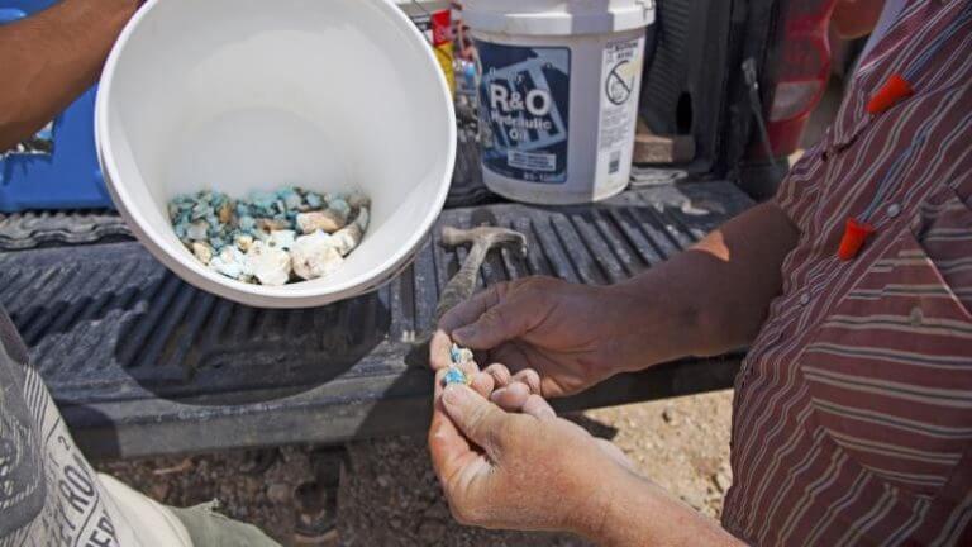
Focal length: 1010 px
Quick check: how far is the hammer @ (465, 274) from the spot at (657, 303)? Use centimeters. Number only.
25.8
Depth of the spot at (657, 303) minus depth of the spot at (948, 352)? Use centimeters. Number only.
30.5
The spot at (60, 314) and the spot at (815, 27): which one is nearer to the camera?
spot at (60, 314)
Estimate the distance between the camera and the hammer @ (465, 274). Use centimeters. Number only.
122.0
